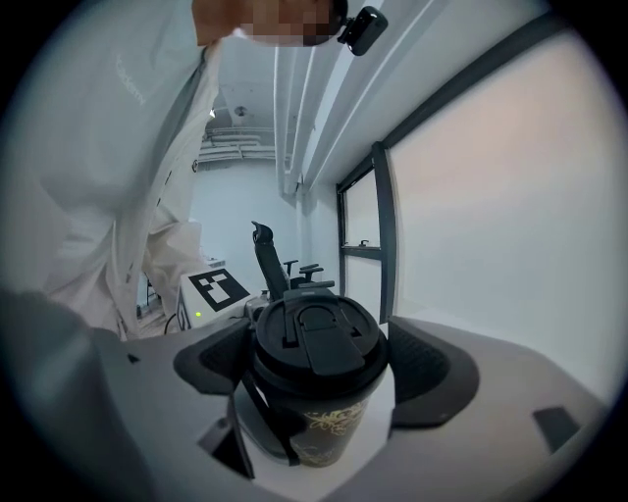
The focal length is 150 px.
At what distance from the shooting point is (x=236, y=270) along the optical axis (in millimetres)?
2894

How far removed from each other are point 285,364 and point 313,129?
1.622m

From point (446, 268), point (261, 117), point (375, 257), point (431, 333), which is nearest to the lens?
point (431, 333)

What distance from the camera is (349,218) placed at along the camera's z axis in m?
1.856

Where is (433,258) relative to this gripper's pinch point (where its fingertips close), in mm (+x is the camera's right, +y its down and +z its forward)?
(719, 2, 640)

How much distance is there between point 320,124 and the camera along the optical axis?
1.106m

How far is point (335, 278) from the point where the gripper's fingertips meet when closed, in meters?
2.022

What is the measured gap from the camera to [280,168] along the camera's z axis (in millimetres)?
1890

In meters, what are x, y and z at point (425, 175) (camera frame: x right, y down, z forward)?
(0.691, -0.456, 0.739)

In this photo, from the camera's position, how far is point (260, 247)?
1.067 m

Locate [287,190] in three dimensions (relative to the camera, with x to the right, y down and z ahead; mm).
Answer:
(-516, -1150, 2768)

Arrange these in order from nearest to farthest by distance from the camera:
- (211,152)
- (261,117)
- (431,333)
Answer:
(431,333)
(261,117)
(211,152)

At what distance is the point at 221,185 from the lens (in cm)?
275.4

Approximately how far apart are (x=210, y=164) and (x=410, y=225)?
12.861 ft

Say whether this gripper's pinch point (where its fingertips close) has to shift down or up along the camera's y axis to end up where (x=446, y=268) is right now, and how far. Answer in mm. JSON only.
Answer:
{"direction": "down", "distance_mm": 52}

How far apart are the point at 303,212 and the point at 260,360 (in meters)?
2.685

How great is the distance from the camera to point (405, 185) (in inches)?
35.87

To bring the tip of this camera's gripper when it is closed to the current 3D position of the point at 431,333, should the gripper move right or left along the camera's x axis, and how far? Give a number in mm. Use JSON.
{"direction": "right", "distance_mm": 75}

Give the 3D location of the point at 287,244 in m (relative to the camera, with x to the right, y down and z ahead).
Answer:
(-0.540, -0.093, 2.999)

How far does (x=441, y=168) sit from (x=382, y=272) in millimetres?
827

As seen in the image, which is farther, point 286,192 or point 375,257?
point 286,192

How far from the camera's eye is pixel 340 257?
2064 mm

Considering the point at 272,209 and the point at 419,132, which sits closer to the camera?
the point at 419,132

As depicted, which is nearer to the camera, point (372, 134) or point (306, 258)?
point (372, 134)

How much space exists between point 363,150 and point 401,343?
59.79 inches

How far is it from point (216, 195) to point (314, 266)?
106.25 inches

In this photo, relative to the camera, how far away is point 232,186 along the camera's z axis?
2.793 m
